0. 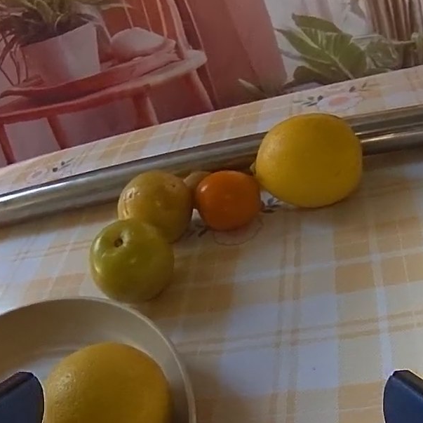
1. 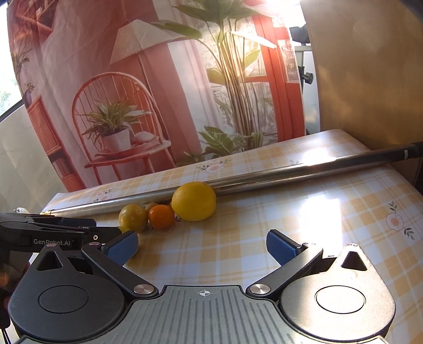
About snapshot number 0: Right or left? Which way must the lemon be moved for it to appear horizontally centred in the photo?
right
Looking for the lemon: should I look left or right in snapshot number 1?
left
